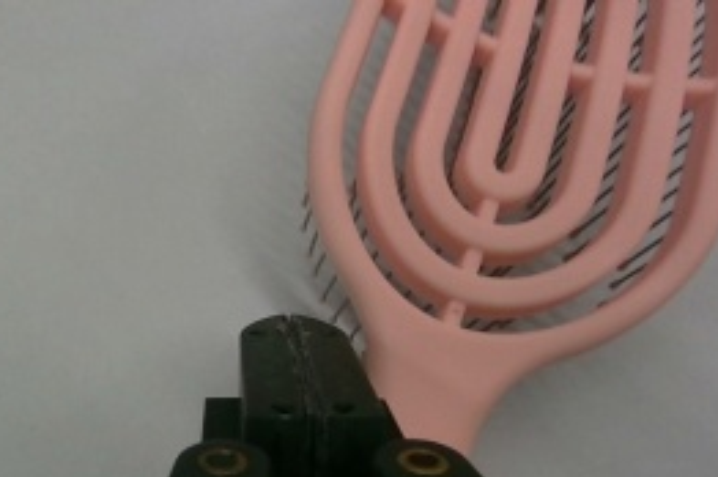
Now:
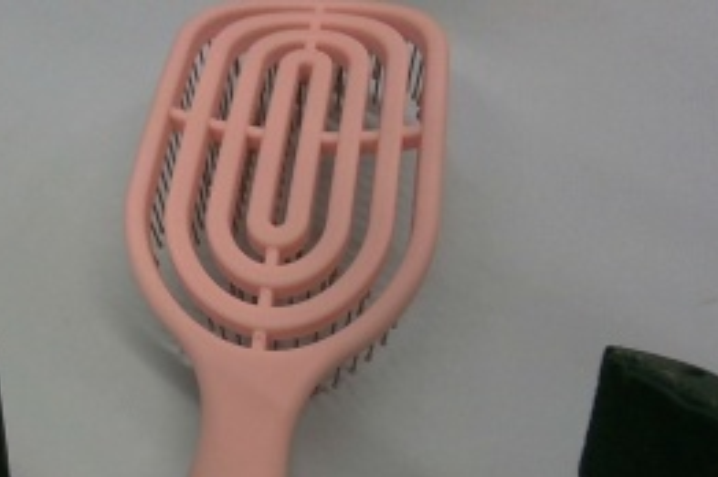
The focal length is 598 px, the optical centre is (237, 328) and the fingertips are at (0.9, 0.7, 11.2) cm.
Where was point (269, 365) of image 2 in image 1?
[463, 347]
